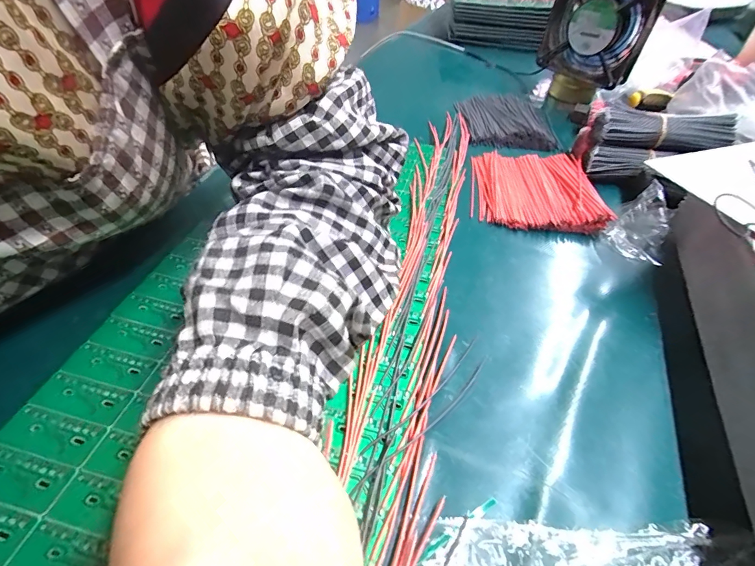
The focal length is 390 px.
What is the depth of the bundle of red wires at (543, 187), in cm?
37.8
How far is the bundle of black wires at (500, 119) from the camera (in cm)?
48.7
